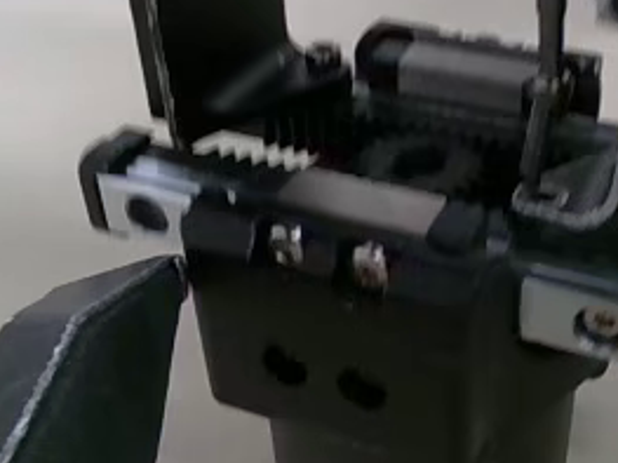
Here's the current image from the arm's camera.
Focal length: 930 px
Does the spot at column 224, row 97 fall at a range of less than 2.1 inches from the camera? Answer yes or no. No.
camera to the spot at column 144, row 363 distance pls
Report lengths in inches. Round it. Roughly 4 inches.
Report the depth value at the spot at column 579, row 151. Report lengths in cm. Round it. Roughly 11 centimeters.
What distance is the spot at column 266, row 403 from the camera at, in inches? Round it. Roughly 4 inches.
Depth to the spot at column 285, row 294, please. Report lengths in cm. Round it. Roughly 10 centimeters.
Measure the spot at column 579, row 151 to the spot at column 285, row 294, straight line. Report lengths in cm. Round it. Roughly 4 centimeters.
